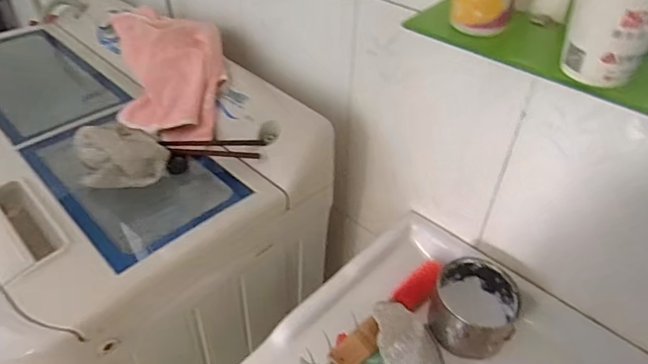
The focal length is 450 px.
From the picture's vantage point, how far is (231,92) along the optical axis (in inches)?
27.61

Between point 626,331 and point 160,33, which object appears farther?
point 160,33

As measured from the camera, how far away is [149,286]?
20.03 inches

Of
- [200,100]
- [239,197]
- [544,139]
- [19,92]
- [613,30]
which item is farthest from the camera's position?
[19,92]

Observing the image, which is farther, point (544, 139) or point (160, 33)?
point (160, 33)

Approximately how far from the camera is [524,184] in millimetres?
540

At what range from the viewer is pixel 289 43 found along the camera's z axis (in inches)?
28.52

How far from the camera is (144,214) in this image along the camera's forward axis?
25.13 inches

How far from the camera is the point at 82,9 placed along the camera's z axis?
989mm

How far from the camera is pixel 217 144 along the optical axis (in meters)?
0.674

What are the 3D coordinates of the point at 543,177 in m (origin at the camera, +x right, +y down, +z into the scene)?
(0.256, -0.006, 0.515)

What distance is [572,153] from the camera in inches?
18.42

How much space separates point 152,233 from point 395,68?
400 mm

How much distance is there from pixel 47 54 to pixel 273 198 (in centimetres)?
79.1

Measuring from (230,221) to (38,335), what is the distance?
0.718ft

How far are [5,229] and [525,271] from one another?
25.77 inches

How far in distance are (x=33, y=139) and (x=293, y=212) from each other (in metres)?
0.408

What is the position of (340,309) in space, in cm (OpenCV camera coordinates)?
(2.2, 16.5, 59.6)

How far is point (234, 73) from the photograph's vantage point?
2.326ft

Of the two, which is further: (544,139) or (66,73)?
(66,73)

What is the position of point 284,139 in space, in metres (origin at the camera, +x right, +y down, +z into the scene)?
(-0.055, -0.061, 0.640)

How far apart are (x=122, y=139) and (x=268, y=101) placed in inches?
7.90

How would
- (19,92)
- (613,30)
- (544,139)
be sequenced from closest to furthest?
(613,30)
(544,139)
(19,92)
